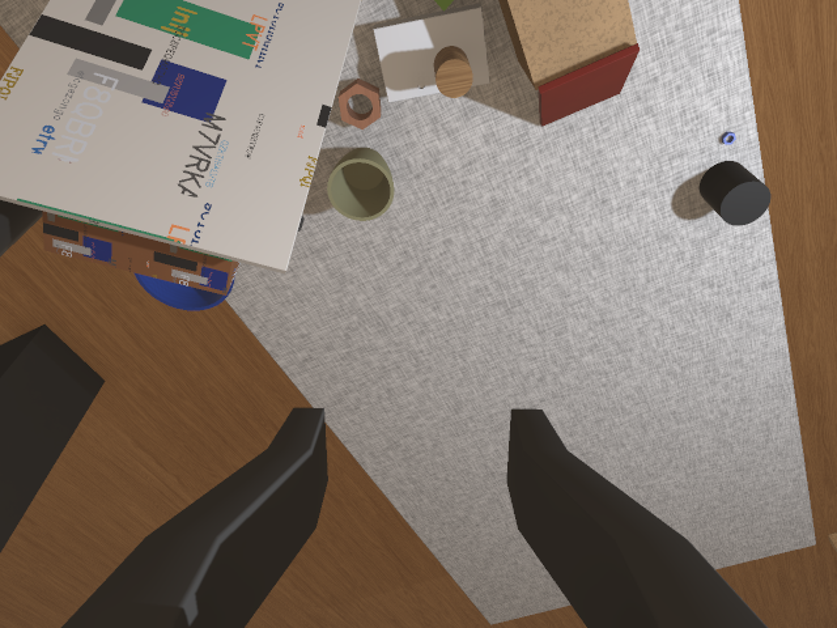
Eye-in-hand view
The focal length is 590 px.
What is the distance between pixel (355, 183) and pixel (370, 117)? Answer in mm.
roughly 66 millimeters
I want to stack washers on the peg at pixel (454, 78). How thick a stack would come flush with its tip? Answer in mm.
roughly 42 millimeters
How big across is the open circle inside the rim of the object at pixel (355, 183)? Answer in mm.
roughly 49 millimeters
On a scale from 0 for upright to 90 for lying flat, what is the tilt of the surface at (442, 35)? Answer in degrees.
roughly 90°
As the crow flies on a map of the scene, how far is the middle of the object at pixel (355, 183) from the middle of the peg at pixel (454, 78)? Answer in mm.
roughly 117 millimeters
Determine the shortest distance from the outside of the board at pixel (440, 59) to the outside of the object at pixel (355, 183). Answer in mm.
roughly 42 millimeters
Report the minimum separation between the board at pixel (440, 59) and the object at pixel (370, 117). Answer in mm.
roughly 7 millimeters
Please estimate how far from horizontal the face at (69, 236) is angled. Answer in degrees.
roughly 0°
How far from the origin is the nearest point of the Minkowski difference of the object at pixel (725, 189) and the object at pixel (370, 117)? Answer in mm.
roughly 293 millimeters
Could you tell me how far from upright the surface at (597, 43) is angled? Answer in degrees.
roughly 90°
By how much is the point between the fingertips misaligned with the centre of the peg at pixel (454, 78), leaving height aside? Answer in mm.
roughly 31 millimeters
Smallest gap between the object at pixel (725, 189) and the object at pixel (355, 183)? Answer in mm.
roughly 276 millimeters
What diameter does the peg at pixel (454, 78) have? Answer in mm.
roughly 27 millimeters
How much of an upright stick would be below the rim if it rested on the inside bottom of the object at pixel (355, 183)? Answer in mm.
roughly 42 millimeters
